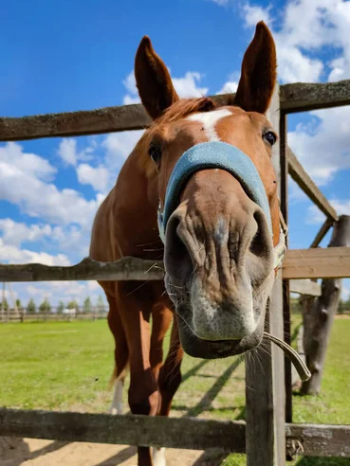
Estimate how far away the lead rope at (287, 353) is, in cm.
194.6
